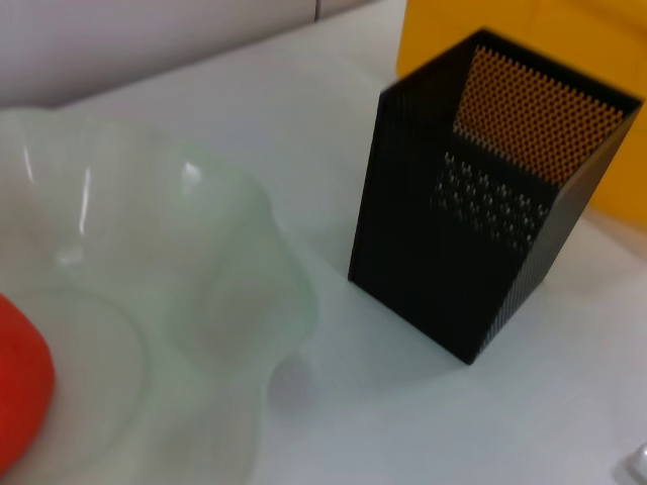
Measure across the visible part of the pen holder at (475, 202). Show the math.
True size ≈ 12.5 cm
Edges: (392, 310), (538, 53)
Size in the image = √((538 - 392)² + (310 - 53)²) = 296 px
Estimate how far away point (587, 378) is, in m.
0.27
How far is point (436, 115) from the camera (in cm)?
26.2
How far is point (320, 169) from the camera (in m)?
0.35
